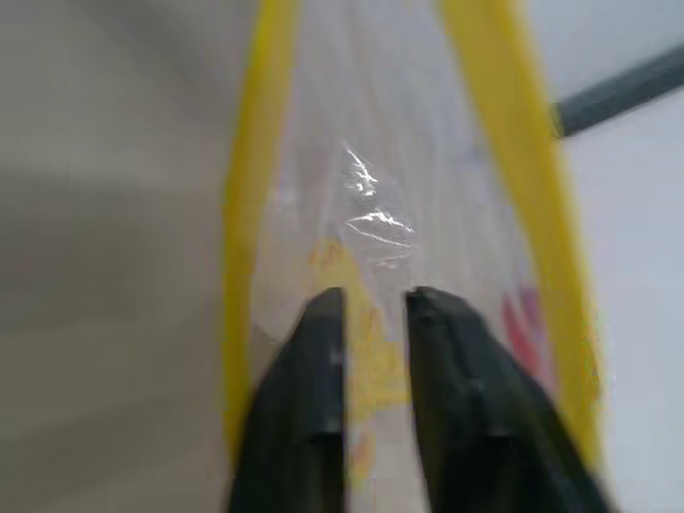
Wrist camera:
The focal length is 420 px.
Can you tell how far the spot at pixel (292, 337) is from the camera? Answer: around 7.7 centimeters
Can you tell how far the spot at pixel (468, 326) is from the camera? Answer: around 7.5 centimeters
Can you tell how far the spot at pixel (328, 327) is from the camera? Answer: around 7.6 centimeters
